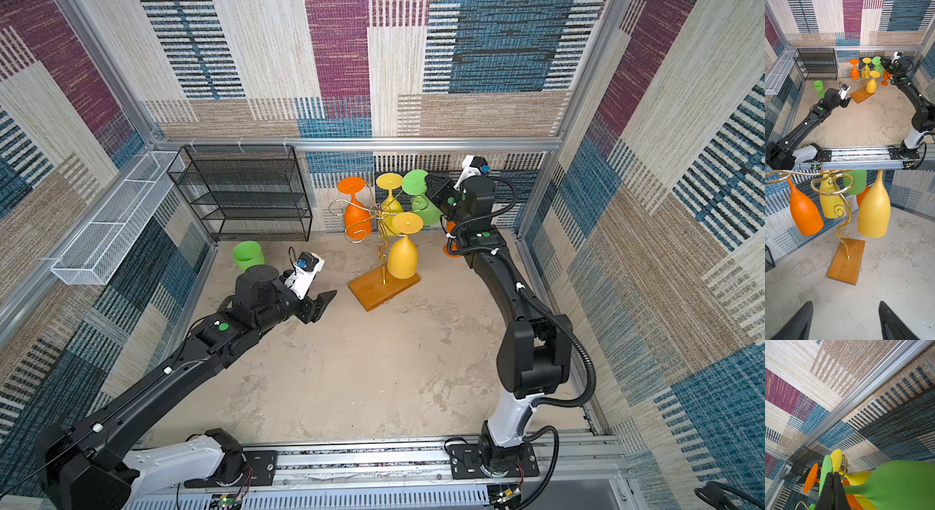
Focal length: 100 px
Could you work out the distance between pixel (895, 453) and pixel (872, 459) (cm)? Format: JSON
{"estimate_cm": 11.1}
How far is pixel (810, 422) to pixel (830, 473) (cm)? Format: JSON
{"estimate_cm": 34.5}
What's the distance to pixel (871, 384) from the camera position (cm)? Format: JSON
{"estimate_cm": 20.7}
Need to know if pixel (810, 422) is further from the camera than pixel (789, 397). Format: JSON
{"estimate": true}
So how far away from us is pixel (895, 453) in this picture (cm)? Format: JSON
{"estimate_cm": 45.8}
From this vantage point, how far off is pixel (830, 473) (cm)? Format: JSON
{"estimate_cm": 8.8}
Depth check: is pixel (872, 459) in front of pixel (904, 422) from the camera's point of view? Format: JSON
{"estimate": false}
